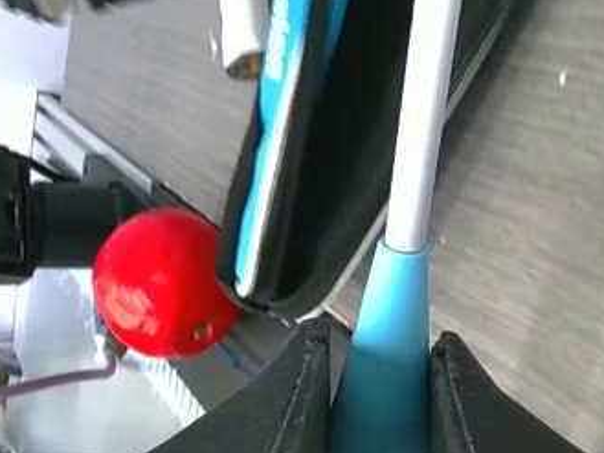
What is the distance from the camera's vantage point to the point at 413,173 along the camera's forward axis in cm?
11.7

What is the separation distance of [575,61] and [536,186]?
43 mm

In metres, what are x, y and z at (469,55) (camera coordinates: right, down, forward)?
(0.058, -0.059, 0.244)

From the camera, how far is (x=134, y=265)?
1.225ft

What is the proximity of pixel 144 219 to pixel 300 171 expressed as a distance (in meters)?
0.168

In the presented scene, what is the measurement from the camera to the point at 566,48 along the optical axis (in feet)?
0.757

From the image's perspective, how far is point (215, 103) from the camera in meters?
0.449

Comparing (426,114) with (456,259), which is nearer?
(426,114)

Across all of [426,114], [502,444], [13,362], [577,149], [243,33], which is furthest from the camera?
[13,362]

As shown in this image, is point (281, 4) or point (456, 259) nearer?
point (281, 4)

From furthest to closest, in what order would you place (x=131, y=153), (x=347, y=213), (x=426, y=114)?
(x=131, y=153)
(x=347, y=213)
(x=426, y=114)

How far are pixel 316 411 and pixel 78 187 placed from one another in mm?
452

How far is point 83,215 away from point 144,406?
0.141 m

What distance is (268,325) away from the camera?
386 mm

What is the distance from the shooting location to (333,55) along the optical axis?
0.246 meters

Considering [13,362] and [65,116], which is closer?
[65,116]

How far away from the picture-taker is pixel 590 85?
0.222 metres

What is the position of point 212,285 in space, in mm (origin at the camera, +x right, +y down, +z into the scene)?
(-45, 30, 377)

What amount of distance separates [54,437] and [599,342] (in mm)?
622

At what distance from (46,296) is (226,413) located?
699 mm

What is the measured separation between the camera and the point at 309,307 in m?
0.259

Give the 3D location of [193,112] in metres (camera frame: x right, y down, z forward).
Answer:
(-0.068, -0.073, 0.477)

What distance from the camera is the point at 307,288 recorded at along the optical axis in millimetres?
256
